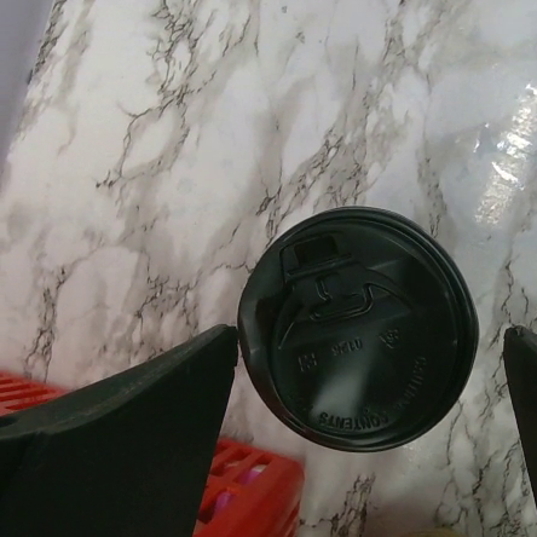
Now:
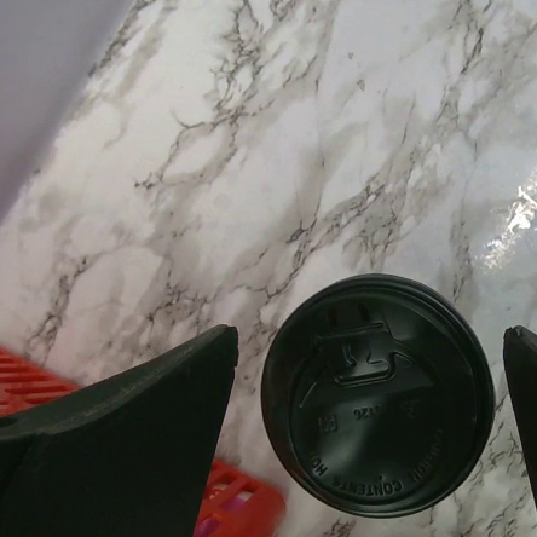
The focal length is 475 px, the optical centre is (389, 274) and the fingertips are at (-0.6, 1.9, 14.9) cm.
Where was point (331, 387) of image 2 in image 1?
[309, 325]
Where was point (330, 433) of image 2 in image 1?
[312, 371]
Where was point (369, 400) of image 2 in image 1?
[347, 335]
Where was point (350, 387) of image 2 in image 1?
[327, 323]
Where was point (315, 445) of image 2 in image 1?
[297, 385]
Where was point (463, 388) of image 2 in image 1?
[441, 312]
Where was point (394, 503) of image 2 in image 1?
[383, 435]
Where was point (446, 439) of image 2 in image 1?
[429, 366]
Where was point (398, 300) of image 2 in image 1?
[365, 228]
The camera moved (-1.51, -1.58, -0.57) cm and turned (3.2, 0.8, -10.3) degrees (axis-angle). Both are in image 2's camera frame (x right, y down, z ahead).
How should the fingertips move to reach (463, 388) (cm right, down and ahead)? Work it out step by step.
In image 1: (441, 312)
Lens distortion: small
Corrected for the turn = (441, 312) rotated by (-3.2, -0.8, 10.3) degrees = (425, 347)
Parallax in y = 347 - 388 = -41 px
Pixels from centre = 347 - 274 = 73 px
Depth = (focal length × move down - pixels from centre × move ahead) / parallax = (475 × (-1.58) - 73 × (-0.57)) / (-41) = (-750.5 - (-41.61)) / (-41) = -708.89 / (-41) = 17.3 cm
Right of the camera = (x - centre x) × depth / focal length = (463 - 389) × 17.3 / 475 = 2.7 cm
Down from the camera = (y - centre y) × depth / focal length = (388 - 274) × 17.3 / 475 = 4.2 cm
Offset = (right, down, depth) - fingertips = (2.7, 4.2, 17.3) - (-0.6, 1.9, 14.9) = (3.3, 2.3, 2.4) cm
Is that point where the fingertips would close? no
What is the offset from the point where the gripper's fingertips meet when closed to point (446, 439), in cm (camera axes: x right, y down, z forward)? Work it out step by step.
In image 1: (429, 366)
Lens distortion: small
Corrected for the turn = (429, 366) rotated by (-3.2, -0.8, 10.3) degrees = (403, 399)
Parallax in x = 403 - 446 = -43 px
Pixels from centre = 403 - 389 = 14 px
Depth = (focal length × move right - pixels from centre × move ahead) / parallax = (475 × (-1.51) - 14 × (-0.57)) / (-43) = (-717.25 - (-7.98)) / (-43) = -709.27 / (-43) = 16.5 cm
Right of the camera = (x - centre x) × depth / focal length = (446 - 389) × 16.5 / 475 = 2.0 cm
Down from the camera = (y - centre y) × depth / focal length = (439 - 274) × 16.5 / 475 = 5.7 cm
Offset = (right, down, depth) - fingertips = (2.0, 5.7, 16.5) - (-0.6, 1.9, 14.9) = (2.6, 3.8, 1.6) cm
Is that point where the fingertips would close? no
